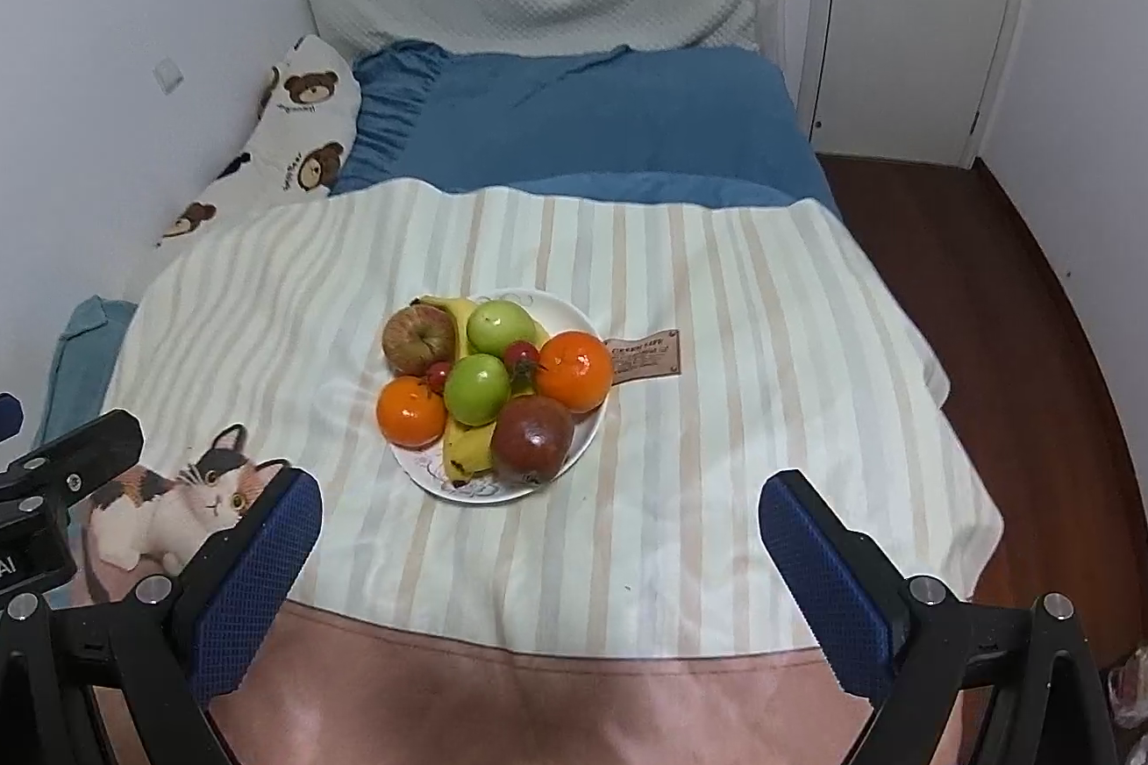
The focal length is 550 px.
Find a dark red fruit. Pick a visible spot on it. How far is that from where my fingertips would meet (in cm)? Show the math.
Where the fingertips would meet: at (546, 469), depth: about 12.9 cm
Dark red fruit: at (534, 430), depth: about 36.7 cm
Ahead = object depth - fingertip depth = 36.7 - 12.9 = 23.8 cm
Right of the fingertips: about -0.6 cm
Down from the fingertips: about 3.9 cm
Distance = sqrt(ahead^2 + right^2 + down^2) = sqrt(23.8^2 + (-0.6)^2 + 3.9^2) = 24.1 cm
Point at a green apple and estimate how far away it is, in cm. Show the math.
Position in the image: (476, 387)
Opposite edges: (477, 353), (477, 425)
Apparent size = 425 - 353 = 72 px
Physical size: about 5.5 cm
Depth = focal length * physical size / apparent size = 550 * 5.5 / 72 = 42.0 cm
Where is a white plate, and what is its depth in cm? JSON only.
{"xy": [553, 311], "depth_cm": 48.5}
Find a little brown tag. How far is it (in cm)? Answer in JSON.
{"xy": [641, 359], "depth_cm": 44.5}
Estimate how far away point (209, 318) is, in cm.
53.8
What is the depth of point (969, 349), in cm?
117.2
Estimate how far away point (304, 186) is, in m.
1.194
